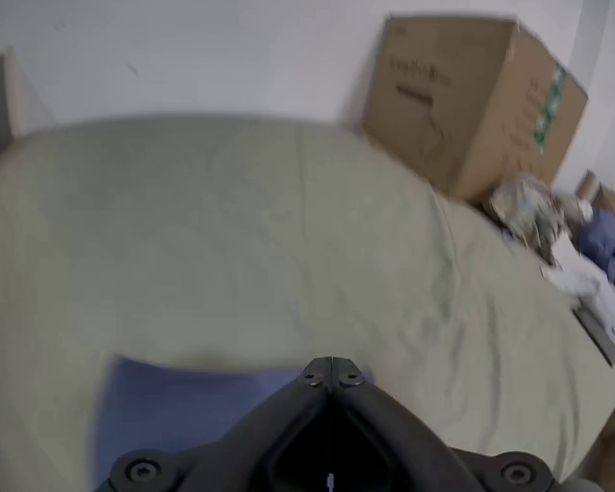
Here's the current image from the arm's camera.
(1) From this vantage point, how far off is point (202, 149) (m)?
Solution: 0.61 meters.
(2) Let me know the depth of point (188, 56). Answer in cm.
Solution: 75 centimeters.
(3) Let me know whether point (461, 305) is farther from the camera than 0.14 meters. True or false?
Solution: True.
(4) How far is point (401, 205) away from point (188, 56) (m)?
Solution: 0.87 meters.
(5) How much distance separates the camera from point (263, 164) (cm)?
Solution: 58 centimeters.
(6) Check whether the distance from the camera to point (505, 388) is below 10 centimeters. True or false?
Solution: False.
